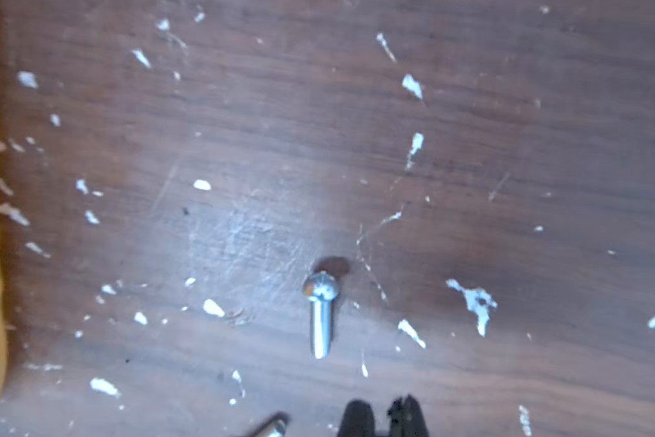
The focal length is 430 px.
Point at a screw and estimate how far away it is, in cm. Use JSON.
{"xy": [322, 285], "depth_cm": 11.6}
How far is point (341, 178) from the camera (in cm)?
11.2
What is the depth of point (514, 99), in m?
0.10
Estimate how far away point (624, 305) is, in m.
0.12
